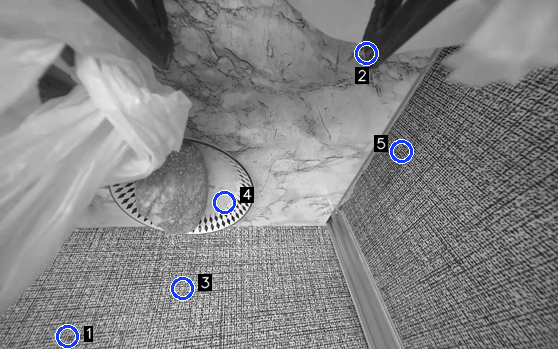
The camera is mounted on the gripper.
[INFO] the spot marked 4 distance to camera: 355 mm
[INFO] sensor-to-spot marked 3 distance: 379 mm
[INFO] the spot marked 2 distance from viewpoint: 87 mm
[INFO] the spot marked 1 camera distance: 314 mm
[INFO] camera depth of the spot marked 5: 348 mm
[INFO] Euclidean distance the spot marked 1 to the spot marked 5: 628 mm
